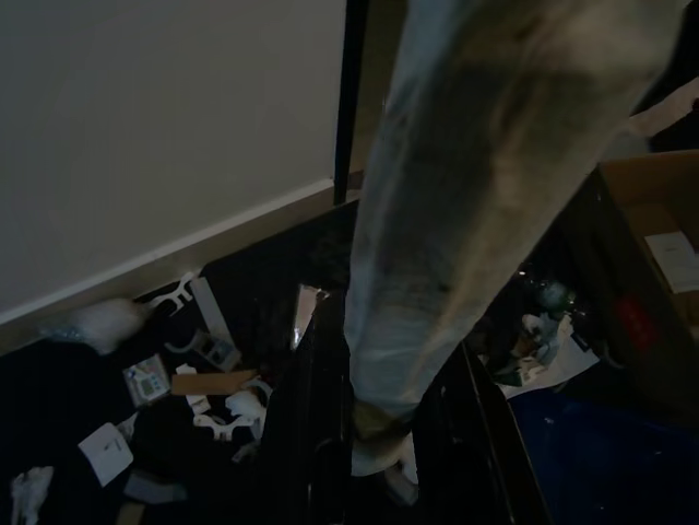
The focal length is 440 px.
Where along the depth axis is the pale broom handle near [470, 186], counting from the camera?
1.9 inches.

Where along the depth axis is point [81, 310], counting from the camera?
22.2 inches.

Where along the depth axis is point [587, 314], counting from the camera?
24.8 inches.

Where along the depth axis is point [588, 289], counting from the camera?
26.0 inches.

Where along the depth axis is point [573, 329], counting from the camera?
24.5 inches.

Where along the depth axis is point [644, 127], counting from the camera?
33.4 inches.

